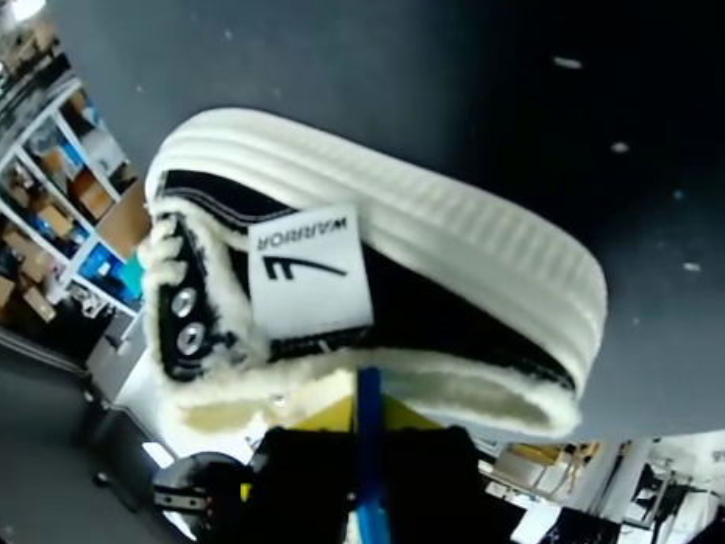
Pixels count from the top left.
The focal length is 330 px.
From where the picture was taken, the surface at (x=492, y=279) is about 0.084 meters away.
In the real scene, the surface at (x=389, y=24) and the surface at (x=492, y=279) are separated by 0.072 meters, point to point.
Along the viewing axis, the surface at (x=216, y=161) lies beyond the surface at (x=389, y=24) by 0.056 meters.
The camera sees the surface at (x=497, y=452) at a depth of 1.173 meters.
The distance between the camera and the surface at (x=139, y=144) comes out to 0.275 meters.
